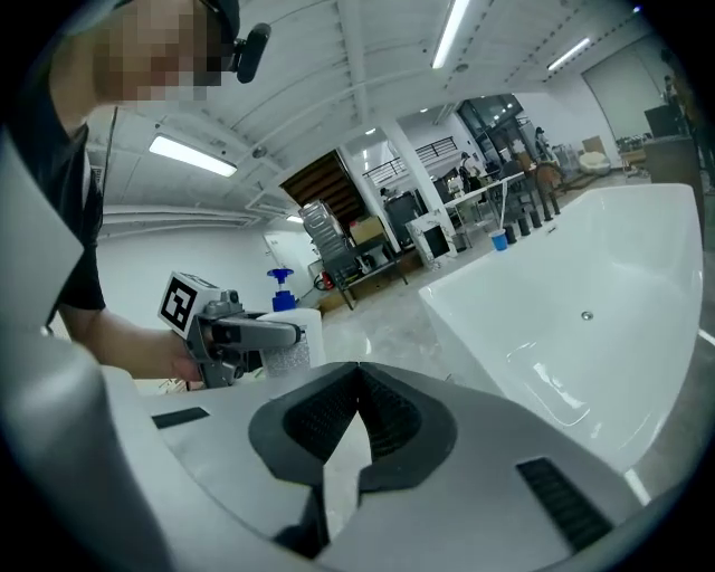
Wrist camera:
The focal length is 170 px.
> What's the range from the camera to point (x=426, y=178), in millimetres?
2426 millimetres
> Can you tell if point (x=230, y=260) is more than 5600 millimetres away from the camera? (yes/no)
No
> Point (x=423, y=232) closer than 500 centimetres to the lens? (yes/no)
Yes
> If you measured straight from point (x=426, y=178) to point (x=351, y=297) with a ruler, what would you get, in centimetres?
244.4 centimetres
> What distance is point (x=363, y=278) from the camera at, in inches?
101.6 inches
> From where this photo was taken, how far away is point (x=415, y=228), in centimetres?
227.5 centimetres
